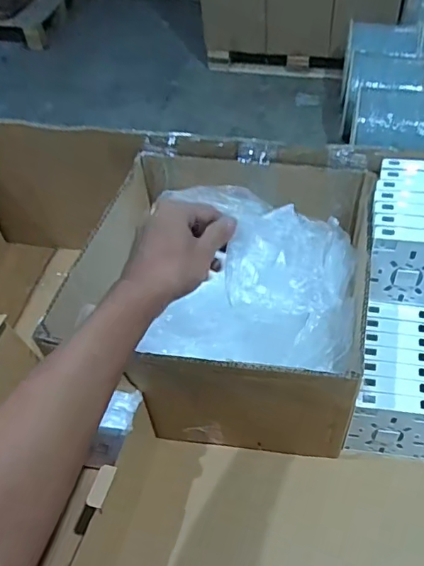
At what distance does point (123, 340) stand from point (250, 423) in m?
0.201

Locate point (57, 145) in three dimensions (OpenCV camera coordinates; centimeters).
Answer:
(-18.6, -15.4, 68.8)

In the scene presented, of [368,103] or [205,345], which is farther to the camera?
[368,103]

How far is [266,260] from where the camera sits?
0.468 metres

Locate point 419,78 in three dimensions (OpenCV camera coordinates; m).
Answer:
(0.941, -0.872, 2.412)

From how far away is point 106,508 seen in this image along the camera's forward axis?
46.9 cm

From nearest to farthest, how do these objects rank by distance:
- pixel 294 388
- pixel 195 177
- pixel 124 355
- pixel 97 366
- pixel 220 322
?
1. pixel 97 366
2. pixel 124 355
3. pixel 294 388
4. pixel 220 322
5. pixel 195 177

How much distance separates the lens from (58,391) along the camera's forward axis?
30.6 centimetres

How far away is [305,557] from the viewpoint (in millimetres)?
430

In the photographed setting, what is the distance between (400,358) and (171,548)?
310mm

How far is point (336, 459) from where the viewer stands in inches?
20.35

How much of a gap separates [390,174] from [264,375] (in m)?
0.307

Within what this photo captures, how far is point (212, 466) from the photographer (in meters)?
0.514

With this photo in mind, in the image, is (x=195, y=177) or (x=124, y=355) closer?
(x=124, y=355)

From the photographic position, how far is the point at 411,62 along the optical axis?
2488 mm

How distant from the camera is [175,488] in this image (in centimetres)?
49.4

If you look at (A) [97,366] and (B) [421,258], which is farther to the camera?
(B) [421,258]

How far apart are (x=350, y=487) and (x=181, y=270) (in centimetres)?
29.9

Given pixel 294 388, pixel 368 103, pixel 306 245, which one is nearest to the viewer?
pixel 294 388

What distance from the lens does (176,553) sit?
0.438 m

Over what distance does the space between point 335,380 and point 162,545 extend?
0.239 metres

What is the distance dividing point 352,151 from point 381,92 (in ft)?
5.504

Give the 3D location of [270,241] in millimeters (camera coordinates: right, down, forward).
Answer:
(55, -33, 474)
